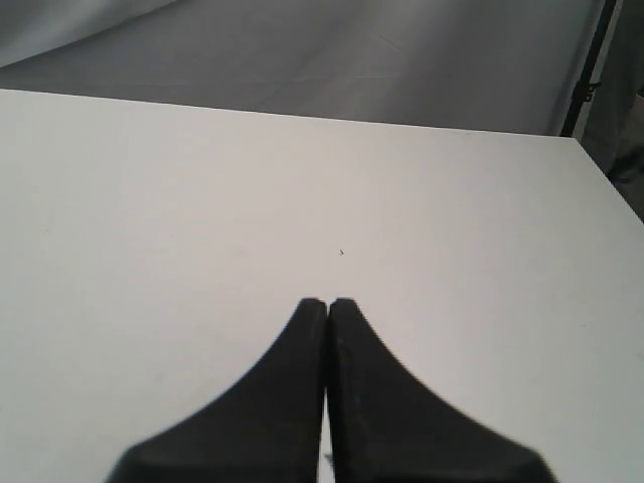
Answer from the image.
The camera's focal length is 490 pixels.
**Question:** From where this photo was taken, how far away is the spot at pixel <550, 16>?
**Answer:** About 105.6 cm.

